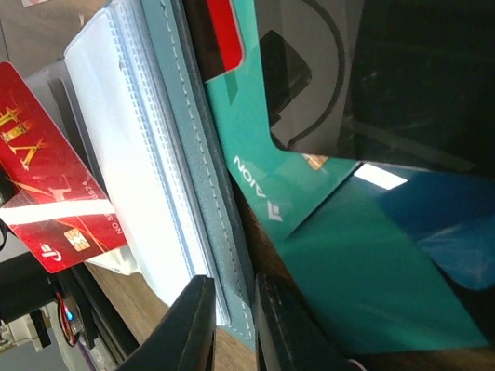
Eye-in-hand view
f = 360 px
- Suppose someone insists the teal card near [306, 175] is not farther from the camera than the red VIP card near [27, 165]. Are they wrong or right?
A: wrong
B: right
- B
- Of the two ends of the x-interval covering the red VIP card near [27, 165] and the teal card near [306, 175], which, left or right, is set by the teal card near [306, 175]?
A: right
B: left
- A
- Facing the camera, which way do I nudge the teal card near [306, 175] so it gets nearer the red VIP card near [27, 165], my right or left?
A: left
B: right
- B
